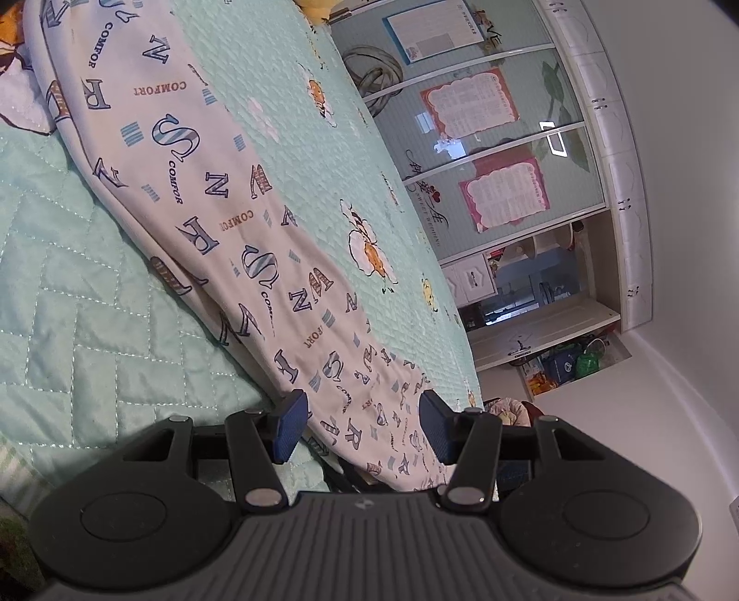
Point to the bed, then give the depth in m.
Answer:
[92,301], 0.083 m

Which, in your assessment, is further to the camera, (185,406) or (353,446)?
(353,446)

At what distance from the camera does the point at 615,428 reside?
194.0 centimetres

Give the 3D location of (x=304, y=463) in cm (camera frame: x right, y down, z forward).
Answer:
(-3.2, 8.1, 17.2)

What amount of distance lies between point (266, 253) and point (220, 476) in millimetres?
123

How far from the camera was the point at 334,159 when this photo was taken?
0.459 metres

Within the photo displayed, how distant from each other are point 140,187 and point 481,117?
2499 millimetres

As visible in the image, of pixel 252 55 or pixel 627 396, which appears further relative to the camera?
pixel 627 396

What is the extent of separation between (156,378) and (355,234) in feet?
1.165

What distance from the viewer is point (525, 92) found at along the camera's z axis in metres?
1.868

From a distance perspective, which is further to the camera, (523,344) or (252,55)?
(523,344)

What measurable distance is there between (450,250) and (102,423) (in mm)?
2599

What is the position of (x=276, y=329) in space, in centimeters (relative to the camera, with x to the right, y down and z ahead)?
(-4.6, 0.9, 17.9)

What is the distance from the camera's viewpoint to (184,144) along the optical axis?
0.448 ft

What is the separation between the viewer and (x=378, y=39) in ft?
5.909

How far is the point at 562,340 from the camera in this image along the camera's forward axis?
8.636ft

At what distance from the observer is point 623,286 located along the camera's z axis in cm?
238.7

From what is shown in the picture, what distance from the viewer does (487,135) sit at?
81.84 inches
